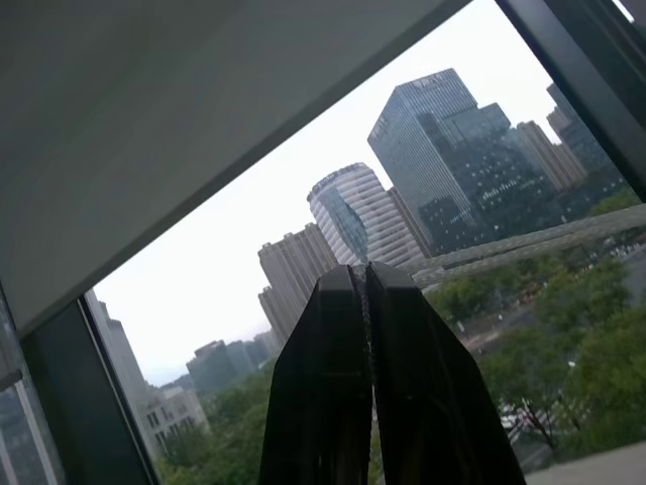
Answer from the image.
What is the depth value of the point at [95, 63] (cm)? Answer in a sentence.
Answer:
The camera sees the point at [95, 63] at a depth of 81.7 centimeters.
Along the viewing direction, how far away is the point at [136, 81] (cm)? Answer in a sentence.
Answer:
In this image, the depth of the point at [136, 81] is roughly 80.6 centimeters.
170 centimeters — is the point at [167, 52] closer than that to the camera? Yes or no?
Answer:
Yes.
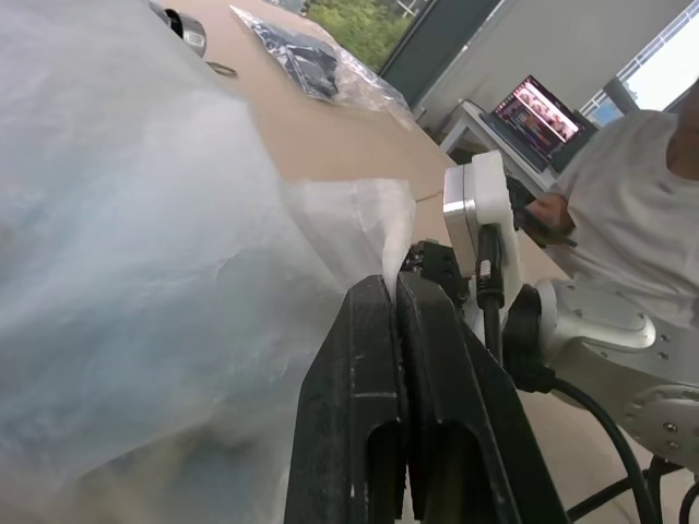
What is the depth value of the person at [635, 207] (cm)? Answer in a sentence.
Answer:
The camera sees the person at [635, 207] at a depth of 88.3 centimeters.
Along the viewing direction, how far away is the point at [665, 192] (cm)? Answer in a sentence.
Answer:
In this image, the depth of the point at [665, 192] is roughly 85.2 centimeters.
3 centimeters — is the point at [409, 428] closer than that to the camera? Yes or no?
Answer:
No.
